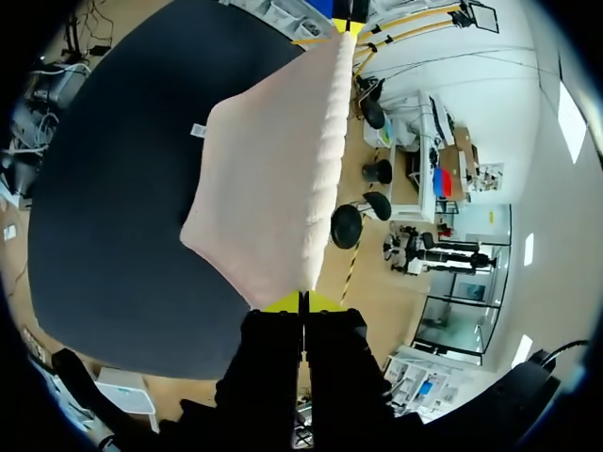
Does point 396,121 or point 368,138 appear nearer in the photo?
point 368,138

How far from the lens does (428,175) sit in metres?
1.517

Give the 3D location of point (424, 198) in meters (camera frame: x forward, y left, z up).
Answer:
(1.456, -0.999, 0.211)

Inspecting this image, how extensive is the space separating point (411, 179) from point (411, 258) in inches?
53.52

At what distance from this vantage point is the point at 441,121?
1.498 metres

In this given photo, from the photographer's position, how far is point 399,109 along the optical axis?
2.080 m

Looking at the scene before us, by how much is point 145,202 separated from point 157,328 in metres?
0.297

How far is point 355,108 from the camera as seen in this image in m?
1.930

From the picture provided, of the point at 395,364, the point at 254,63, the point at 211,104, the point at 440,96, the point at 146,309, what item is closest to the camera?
the point at 146,309

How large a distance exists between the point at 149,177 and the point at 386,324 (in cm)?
330.2

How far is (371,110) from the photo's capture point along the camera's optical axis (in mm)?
1352

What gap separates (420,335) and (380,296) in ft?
9.818

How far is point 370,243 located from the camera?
2.186 metres

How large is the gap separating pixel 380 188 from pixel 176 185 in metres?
2.199

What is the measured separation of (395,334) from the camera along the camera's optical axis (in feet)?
9.687

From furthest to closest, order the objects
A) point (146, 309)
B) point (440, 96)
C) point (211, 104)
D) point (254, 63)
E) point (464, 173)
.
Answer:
1. point (464, 173)
2. point (440, 96)
3. point (254, 63)
4. point (211, 104)
5. point (146, 309)

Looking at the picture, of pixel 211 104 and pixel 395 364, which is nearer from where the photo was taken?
pixel 211 104

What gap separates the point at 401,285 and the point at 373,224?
1.439 metres

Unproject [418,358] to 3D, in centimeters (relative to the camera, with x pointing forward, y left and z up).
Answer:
(279.8, -225.1, -269.9)

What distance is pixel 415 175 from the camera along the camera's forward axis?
2.645 m

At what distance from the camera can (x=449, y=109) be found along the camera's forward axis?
5.655 ft

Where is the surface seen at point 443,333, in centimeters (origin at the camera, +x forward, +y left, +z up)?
(335.4, -328.8, -265.2)
